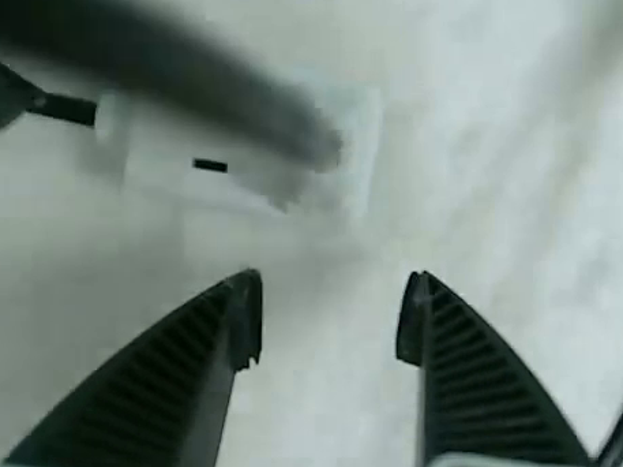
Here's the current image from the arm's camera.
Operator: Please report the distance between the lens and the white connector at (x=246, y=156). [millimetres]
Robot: 134 mm.
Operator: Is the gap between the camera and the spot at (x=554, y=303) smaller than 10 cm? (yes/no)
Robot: No.
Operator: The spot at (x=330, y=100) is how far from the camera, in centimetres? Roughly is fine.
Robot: Somewhere near 13 cm.
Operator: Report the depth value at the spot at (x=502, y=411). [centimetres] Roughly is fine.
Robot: 9 cm.
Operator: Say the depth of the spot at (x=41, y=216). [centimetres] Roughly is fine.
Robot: Around 13 cm.
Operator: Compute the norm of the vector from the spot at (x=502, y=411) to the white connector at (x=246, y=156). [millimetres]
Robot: Looks like 74 mm.
